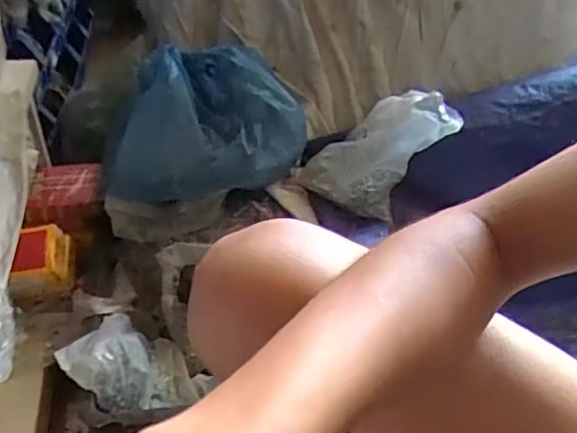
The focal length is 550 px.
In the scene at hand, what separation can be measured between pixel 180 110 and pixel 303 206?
22.7cm

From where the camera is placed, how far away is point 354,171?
806 mm

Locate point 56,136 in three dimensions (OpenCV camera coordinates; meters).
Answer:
(-0.469, -0.162, 1.116)

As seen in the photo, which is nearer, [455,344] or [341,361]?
[341,361]

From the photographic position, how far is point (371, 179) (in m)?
0.815

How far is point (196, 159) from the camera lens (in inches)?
29.47

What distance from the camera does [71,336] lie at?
0.771 meters

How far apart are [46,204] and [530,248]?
672 mm

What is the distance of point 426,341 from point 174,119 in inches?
22.06

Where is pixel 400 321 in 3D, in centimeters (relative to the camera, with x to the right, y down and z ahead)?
(4.8, 4.5, 24.0)

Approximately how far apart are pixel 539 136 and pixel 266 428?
86.5 cm

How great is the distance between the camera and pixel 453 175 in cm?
88.3

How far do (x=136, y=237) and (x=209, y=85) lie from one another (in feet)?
0.750

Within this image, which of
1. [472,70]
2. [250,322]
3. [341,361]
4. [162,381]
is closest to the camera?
[341,361]

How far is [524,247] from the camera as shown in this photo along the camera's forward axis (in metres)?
0.285

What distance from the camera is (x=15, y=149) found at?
0.586 m

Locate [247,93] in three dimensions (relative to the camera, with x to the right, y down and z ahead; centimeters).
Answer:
(-5.6, -16.7, 75.3)

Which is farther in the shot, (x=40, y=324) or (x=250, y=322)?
(x=40, y=324)

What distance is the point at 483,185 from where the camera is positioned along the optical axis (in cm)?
92.5

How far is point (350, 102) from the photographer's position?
0.973 metres

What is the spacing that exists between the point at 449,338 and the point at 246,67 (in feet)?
1.871

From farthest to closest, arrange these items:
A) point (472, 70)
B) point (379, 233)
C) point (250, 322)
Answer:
point (472, 70), point (379, 233), point (250, 322)

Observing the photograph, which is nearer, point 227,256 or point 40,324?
point 227,256
